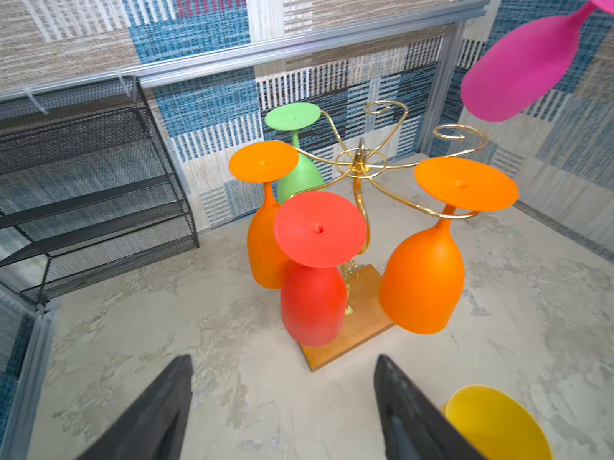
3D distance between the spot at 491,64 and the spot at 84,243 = 77.8 cm.
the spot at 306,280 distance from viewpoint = 26.6 cm.
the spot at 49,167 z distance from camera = 45.1 cm.
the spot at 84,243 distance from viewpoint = 53.8 cm.
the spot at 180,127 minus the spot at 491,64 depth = 22.4 cm.
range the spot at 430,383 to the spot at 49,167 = 78.2 cm.
